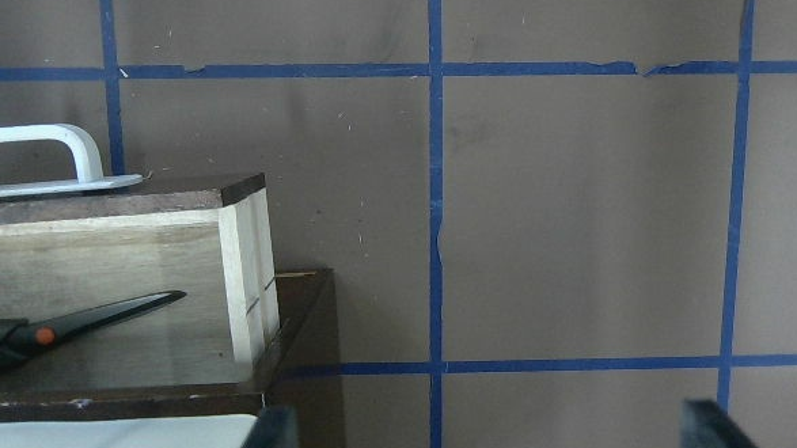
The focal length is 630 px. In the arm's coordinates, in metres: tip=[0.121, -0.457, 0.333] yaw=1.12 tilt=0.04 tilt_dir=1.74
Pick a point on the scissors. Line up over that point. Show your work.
Scissors: pixel (25, 341)
Where the gripper would land: (442, 227)
Gap right in the image: about -0.243 m
Gap up in the image: about -0.039 m
Image right, in the arm's axes = (cos(yaw), sin(yaw)) = (cos(1.12), sin(1.12)) = (0.436, 0.900)
Image up, in the arm's axes = (-sin(yaw), cos(yaw)) = (-0.900, 0.436)
Move = gap right * image right + gap up * image up = -0.243 * (0.436, 0.900) + (-0.039) * (-0.900, 0.436) = (-0.071, -0.236) m
Target = tip + move = (0.121, -0.457) + (-0.071, -0.236) = (0.050, -0.693) m
Length of the move = sqrt((-0.071)^2 + (-0.236)^2) = 0.246 m
Lined up before the move (within 0.02 m)? 0.246 >= 0.02, so no
